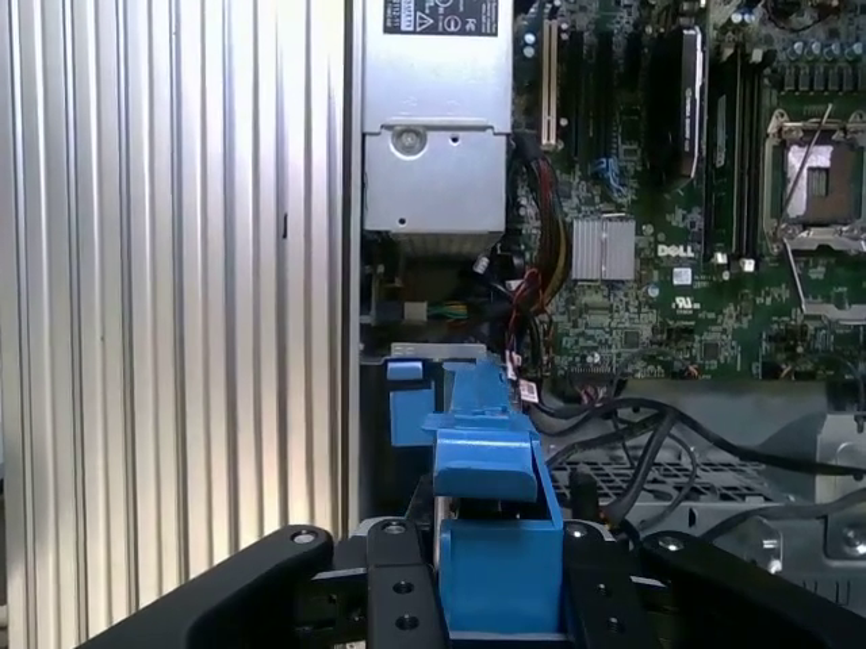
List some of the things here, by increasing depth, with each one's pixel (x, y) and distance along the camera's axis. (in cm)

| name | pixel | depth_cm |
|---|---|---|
| silver power supply | [437, 80] | 23.3 |
| black cable | [804, 511] | 27.0 |
| black cable | [651, 522] | 31.0 |
| green motherboard | [753, 265] | 36.6 |
| black cable | [564, 411] | 38.1 |
| black cable | [635, 429] | 39.0 |
| black cable | [581, 417] | 39.4 |

